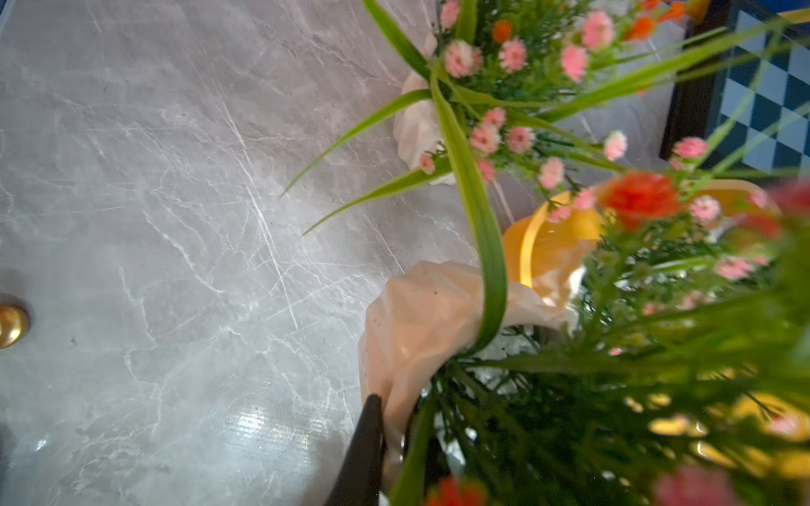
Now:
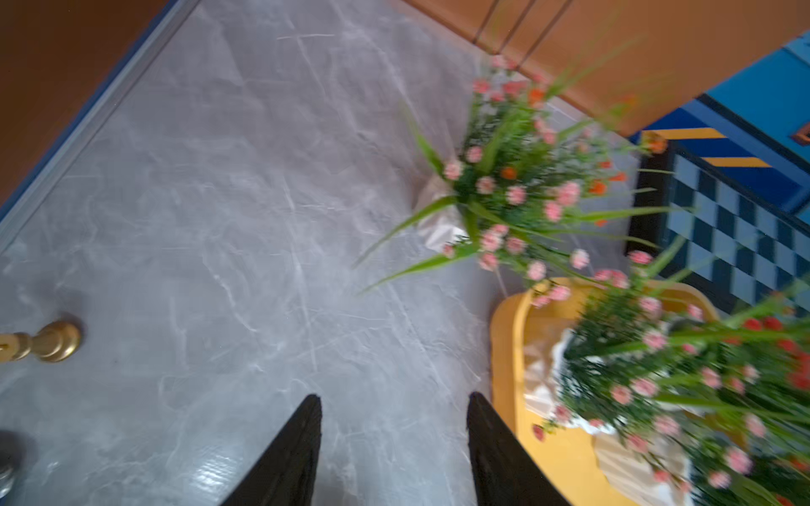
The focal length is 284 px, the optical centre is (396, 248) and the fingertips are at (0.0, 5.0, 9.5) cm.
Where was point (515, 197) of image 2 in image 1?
[511, 58]
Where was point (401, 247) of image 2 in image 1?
[382, 177]
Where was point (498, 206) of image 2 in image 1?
[491, 86]
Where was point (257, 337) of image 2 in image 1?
[225, 298]
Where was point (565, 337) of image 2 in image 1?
[584, 262]
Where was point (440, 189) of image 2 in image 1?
[416, 85]
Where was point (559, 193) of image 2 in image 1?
[581, 31]
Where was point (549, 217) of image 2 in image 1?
[567, 76]
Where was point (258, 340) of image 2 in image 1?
[227, 301]
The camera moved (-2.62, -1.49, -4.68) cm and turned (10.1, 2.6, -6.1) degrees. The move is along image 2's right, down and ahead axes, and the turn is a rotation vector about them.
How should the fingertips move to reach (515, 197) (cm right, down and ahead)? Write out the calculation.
In image 1: (511, 58)
Lens distortion: small
Corrected for the turn = (511, 58) rotated by (-10.1, -2.6, 6.1) degrees = (502, 137)
Parallax in y = 137 − 197 = -60 px
Pixels from centre = 137 − 248 = -111 px
Depth = (focal length × move down − pixels from centre × move ahead) / parallax = (284 × (-1.49) − (-111) × (-4.68)) / (-60) = (-423.16 − 519.48) / (-60) = -942.64 / (-60) = 15.7 cm
Right of the camera = (x − centre x) × depth / focal length = (515 − 396) × 15.7 / 284 = 6.6 cm
Down from the camera = (y − centre y) × depth / focal length = (197 − 248) × 15.7 / 284 = -2.8 cm
From the fingertips = (right, down, depth) − fingertips = (6.6, -2.8, 15.7) − (0.0, 5.0, 9.5) = (6.6, -7.8, 6.2) cm
Between the fingers? no
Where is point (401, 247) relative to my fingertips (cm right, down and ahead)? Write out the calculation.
In image 1: (382, 177)
Lens distortion: small
Corrected for the turn = (382, 177) rotated by (-10.1, -2.6, 6.1) degrees = (374, 227)
Parallax in x = 374 − 401 = -27 px
Pixels from centre = 374 − 396 = -22 px
Depth = (focal length × move right − pixels from centre × move ahead) / parallax = (284 × (-2.62) − (-22) × (-4.68)) / (-27) = (-744.08 − 102.96) / (-27) = -847.04 / (-27) = 31.4 cm
Right of the camera = (x − centre x) × depth / focal length = (401 − 396) × 31.4 / 284 = 0.6 cm
Down from the camera = (y − centre y) × depth / focal length = (247 − 248) × 31.4 / 284 = -0.1 cm
From the fingertips = (right, down, depth) − fingertips = (0.6, -0.1, 31.4) − (0.0, 5.0, 9.5) = (0.6, -5.1, 21.9) cm
Between the fingers? no
